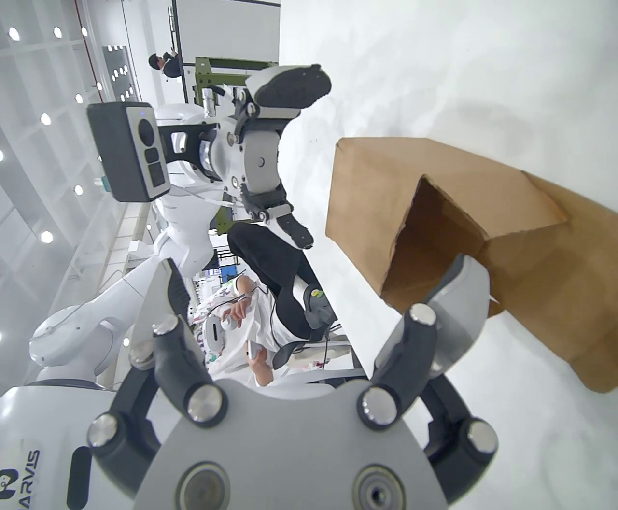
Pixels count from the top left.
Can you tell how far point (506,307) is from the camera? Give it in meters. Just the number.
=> 0.140
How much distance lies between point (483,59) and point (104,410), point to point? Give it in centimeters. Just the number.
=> 57.2
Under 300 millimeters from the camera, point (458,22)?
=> yes
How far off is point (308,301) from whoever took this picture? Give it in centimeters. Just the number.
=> 67.1
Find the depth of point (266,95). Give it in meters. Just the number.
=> 0.148
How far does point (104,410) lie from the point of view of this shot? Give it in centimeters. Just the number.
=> 31.1
